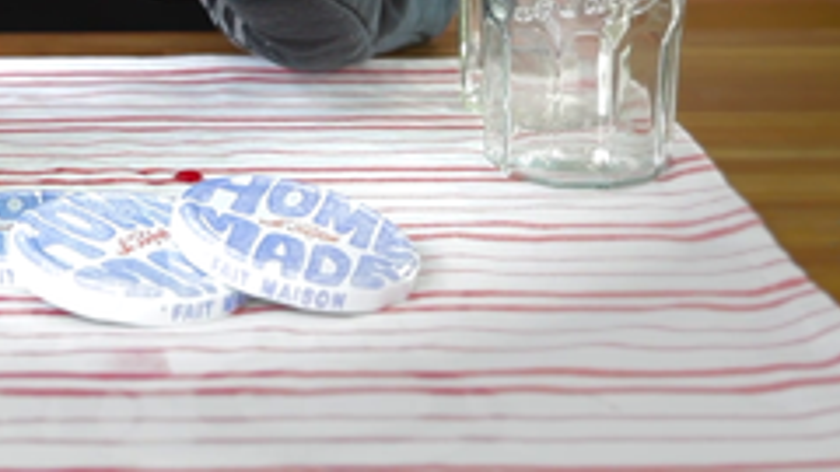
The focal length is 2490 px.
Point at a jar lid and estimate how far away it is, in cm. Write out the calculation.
Location: (295, 242)
Edge pixels: (173, 211), (414, 274)
Span in the image = √((414 − 173)² + (274 − 211)²) = 249 px
Actual span ≈ 8.7 cm
Depth = focal length × actual span ÷ span in the image = 2490 × 8.7 ÷ 249 = 87.0 cm
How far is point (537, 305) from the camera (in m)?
0.859
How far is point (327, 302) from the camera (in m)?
0.845
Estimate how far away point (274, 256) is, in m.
0.852
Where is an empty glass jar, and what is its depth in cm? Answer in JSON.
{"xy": [582, 26], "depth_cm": 98.4}
